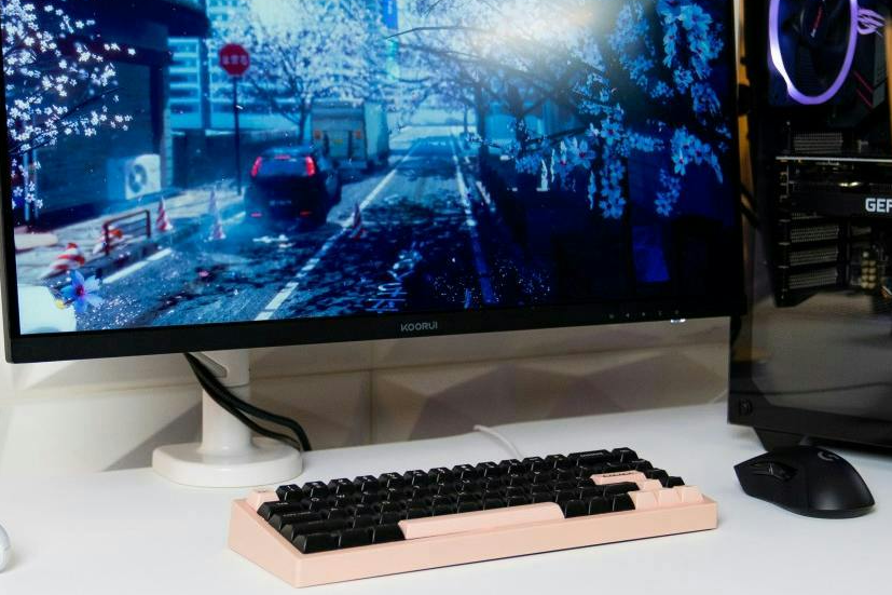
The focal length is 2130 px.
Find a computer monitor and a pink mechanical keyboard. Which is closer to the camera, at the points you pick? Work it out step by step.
Computer monitor: pixel (350, 85), depth ≈ 148.7 cm
Pink mechanical keyboard: pixel (458, 516), depth ≈ 133.4 cm
Compare the depths: 133.4 < 148.7
Closer: pink mechanical keyboard
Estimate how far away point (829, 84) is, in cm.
157.0
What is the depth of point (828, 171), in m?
1.575
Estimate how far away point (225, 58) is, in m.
1.450
